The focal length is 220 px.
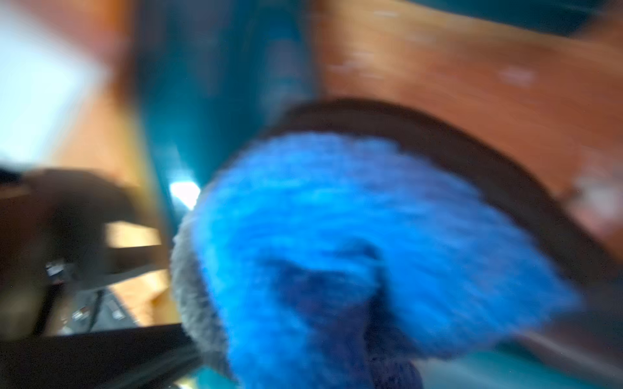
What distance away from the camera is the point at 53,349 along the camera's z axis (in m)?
0.059

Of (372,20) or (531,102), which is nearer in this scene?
(531,102)

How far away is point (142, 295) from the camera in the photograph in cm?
22.1

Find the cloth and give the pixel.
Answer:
(336, 235)

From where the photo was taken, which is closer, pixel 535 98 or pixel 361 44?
pixel 535 98

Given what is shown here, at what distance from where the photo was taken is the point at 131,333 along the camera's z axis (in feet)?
0.241

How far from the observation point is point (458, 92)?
10.6 cm

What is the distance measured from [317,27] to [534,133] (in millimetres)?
120

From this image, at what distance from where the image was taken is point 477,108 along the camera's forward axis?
0.104 m

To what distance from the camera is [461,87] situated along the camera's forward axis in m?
0.106

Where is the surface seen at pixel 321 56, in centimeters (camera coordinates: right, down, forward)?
(0.8, -7.6, 13.0)

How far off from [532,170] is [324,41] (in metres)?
0.121

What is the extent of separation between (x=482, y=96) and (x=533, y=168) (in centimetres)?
3.7

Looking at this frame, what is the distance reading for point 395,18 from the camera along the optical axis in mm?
114

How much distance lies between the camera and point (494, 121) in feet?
0.333

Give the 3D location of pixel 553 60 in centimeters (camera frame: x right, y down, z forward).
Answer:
(10.5, -5.2, 9.2)

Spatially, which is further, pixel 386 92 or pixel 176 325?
pixel 386 92

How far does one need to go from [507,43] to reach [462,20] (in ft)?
0.072
